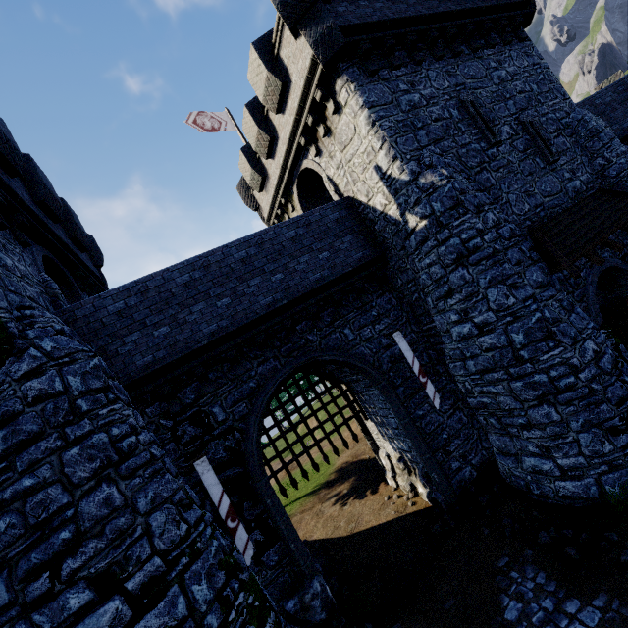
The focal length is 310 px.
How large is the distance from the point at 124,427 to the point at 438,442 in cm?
963

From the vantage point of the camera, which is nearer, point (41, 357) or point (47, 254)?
point (41, 357)

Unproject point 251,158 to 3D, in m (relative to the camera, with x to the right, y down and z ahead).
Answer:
(-3.11, -7.77, 15.68)

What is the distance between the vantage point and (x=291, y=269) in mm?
10383

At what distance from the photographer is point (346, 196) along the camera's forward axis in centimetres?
1174

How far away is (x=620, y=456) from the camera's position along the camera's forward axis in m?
7.56

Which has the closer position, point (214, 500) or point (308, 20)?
point (214, 500)

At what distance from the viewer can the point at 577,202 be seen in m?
10.8

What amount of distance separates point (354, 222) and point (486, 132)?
16.7 ft

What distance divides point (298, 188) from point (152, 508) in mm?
13250

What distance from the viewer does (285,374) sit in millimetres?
9734

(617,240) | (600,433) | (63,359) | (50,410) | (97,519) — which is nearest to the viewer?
(97,519)

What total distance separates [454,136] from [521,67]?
565 cm

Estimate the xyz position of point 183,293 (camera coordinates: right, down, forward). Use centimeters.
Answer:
(-381, -59, 920)

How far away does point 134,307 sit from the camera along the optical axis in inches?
344

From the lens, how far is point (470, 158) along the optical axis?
1005 cm

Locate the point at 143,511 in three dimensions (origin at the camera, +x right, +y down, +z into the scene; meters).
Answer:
(-2.88, 3.35, 5.31)

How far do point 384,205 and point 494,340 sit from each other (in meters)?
5.43

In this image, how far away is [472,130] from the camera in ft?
34.1

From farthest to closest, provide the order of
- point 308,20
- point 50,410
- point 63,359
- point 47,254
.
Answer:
point 47,254 > point 308,20 > point 63,359 > point 50,410

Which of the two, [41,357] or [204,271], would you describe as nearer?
[41,357]

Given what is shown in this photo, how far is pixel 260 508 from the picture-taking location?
8859mm

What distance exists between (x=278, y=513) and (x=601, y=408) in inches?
345
